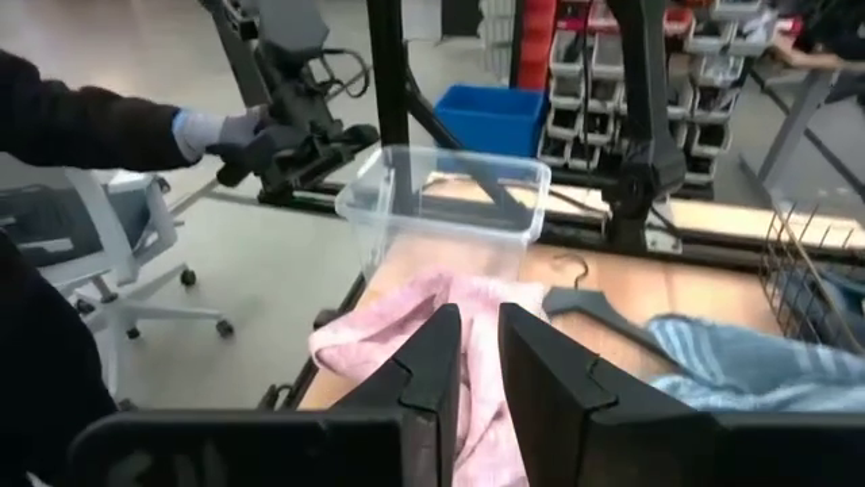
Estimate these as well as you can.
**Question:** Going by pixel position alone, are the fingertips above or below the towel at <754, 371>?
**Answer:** The fingertips appear above the towel at <754, 371> in the image.

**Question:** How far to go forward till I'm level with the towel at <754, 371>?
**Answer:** 25.1 centimeters.

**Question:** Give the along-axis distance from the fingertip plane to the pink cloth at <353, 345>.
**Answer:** Approximately 28.3 centimeters.

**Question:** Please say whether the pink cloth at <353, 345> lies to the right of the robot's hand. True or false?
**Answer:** False

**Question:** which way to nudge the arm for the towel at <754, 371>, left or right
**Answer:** For the towel at <754, 371>, it's right.

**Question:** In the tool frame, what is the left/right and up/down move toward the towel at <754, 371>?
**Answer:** The gripper should go 29.8 centimeters to the right and 20.3 centimeters down.

